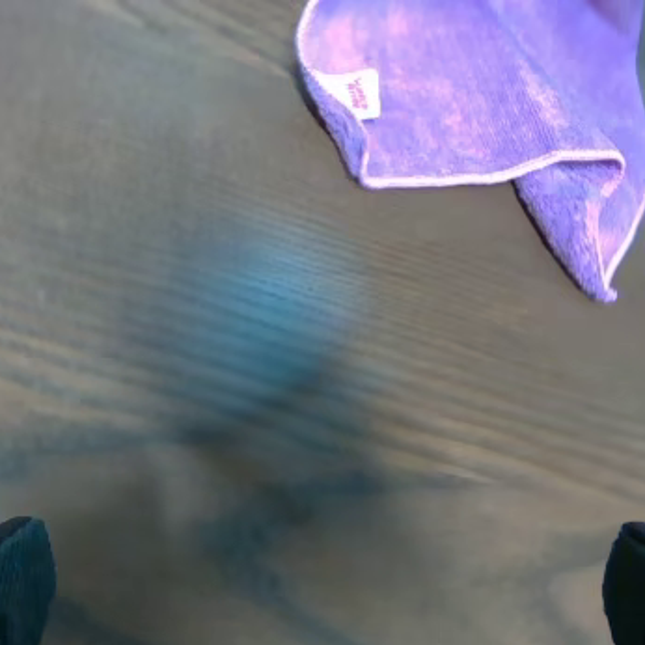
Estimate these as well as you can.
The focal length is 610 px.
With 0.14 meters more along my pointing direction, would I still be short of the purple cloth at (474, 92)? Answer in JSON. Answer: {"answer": true}
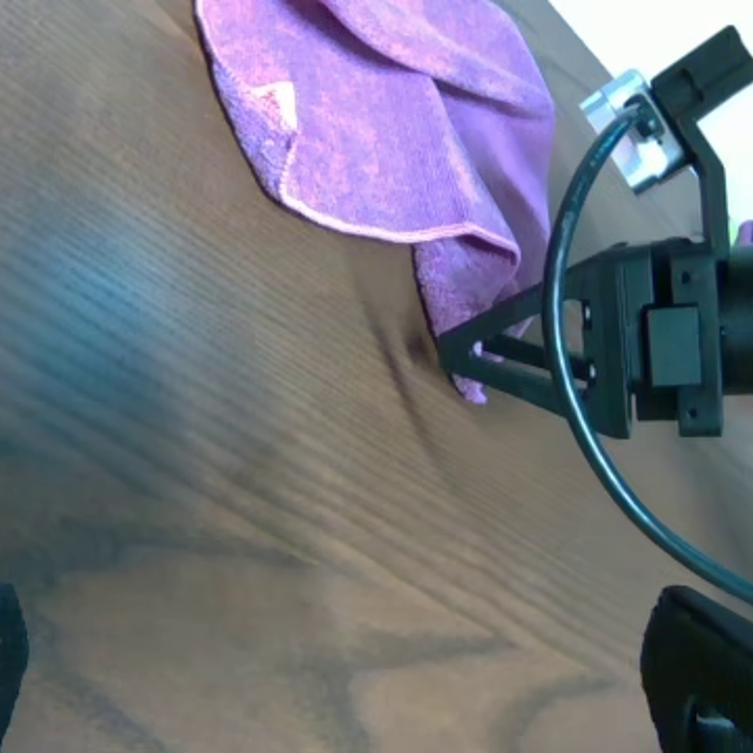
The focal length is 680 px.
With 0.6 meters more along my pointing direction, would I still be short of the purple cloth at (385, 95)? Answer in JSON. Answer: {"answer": false}
